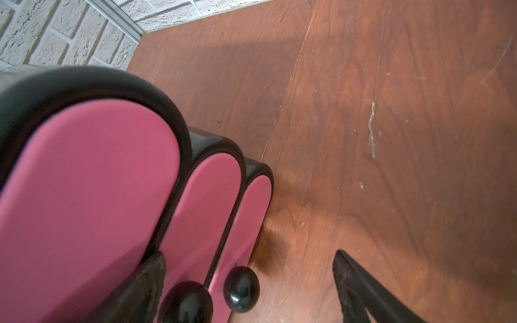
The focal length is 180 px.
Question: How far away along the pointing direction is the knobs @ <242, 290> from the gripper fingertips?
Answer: 0.8in

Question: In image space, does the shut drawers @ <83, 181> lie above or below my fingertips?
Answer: above

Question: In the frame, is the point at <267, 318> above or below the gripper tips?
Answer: below

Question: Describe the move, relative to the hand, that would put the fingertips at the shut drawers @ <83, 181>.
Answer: left 2.1in, up 2.2in and back 0.5in

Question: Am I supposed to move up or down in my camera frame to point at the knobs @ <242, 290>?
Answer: down

